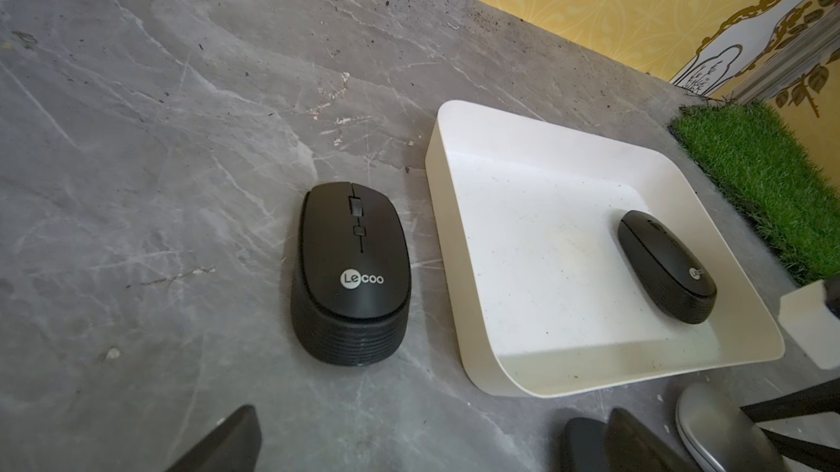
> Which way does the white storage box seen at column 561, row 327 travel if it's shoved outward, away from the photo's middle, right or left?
right
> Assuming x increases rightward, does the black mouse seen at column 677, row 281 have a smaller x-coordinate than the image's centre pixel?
no
